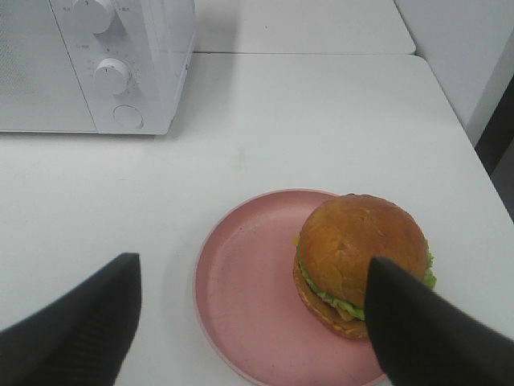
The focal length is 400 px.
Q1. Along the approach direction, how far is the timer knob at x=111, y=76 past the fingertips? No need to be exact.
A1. Around 361 mm

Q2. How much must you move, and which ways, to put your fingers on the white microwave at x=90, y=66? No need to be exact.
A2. Left 181 mm, up 27 mm, forward 376 mm

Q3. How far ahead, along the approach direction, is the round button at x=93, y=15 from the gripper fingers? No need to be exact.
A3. Around 331 mm

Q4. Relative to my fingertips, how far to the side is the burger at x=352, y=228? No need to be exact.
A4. Right 79 mm

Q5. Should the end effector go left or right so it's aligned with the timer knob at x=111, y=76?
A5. Left

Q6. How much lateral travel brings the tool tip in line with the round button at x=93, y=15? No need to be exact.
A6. Left 154 mm

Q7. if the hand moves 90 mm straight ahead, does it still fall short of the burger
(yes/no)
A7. Yes

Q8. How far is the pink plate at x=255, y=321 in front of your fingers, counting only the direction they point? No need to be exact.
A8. Around 192 mm

